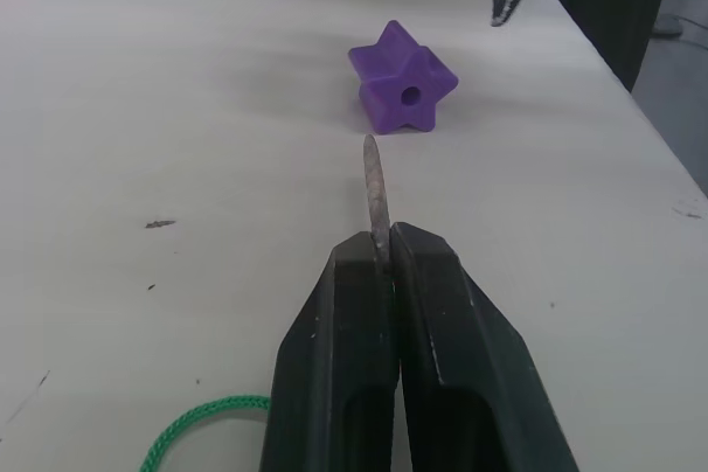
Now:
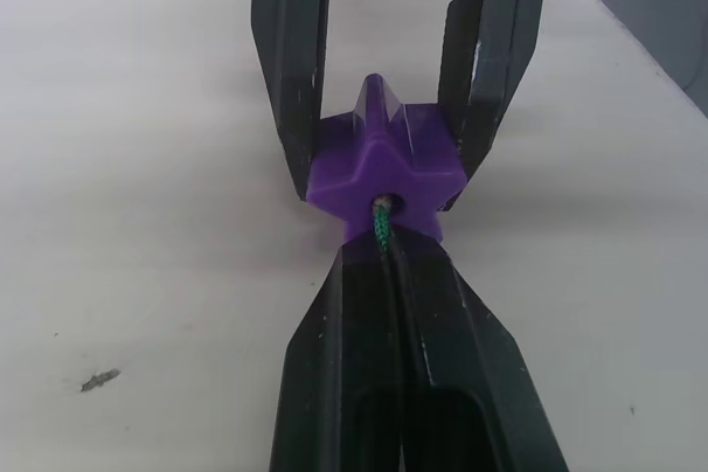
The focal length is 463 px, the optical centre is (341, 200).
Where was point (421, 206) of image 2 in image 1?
moved
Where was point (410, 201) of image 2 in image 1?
moved
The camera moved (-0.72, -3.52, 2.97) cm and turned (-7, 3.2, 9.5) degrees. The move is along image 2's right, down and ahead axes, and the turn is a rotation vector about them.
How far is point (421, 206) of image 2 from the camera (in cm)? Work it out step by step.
Match in image 1: it moved, so can't triangulate
Estimated depth ≈ 10.0 cm
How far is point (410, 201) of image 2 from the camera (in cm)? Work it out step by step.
Match in image 1: it moved, so can't triangulate
Estimated depth ≈ 9.9 cm
